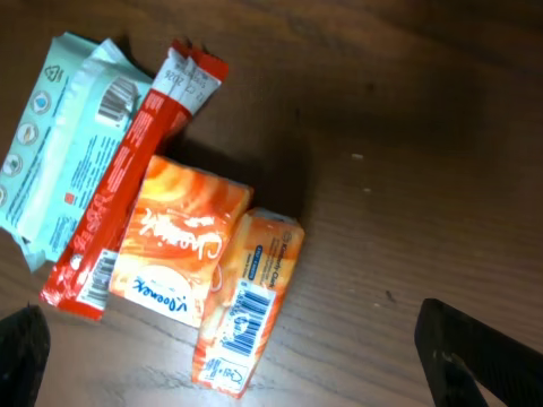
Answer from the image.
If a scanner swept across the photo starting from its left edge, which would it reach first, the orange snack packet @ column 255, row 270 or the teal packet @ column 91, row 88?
the teal packet
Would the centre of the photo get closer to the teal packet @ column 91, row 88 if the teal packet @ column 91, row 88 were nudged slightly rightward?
yes
